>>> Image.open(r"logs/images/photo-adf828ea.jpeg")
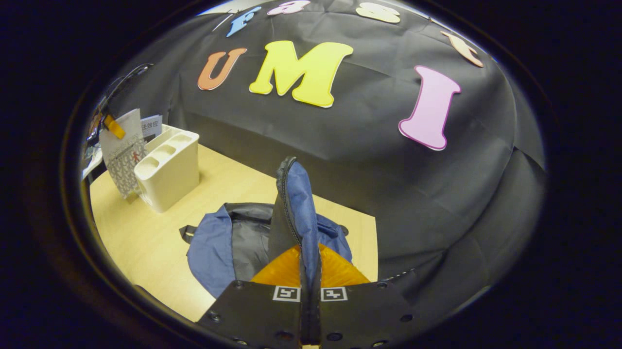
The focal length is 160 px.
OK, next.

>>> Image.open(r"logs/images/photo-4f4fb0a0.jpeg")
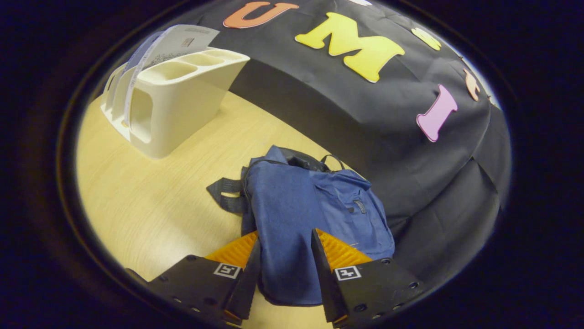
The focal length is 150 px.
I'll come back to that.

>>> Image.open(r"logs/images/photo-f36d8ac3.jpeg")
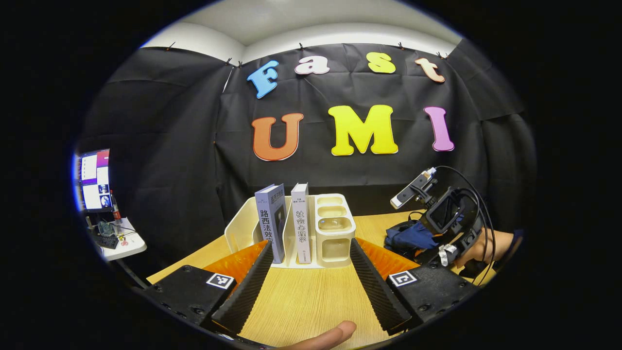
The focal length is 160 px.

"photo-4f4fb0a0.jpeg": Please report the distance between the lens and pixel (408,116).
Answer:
approx. 384 mm
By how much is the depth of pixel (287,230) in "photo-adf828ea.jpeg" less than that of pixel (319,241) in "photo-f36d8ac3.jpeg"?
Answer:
196 mm
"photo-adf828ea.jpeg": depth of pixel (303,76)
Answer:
approx. 396 mm
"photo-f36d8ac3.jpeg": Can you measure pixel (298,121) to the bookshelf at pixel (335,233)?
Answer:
approx. 664 mm
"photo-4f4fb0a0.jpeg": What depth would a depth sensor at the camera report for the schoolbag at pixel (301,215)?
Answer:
approx. 199 mm
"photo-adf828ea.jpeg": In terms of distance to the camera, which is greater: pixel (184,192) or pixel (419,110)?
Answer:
pixel (184,192)
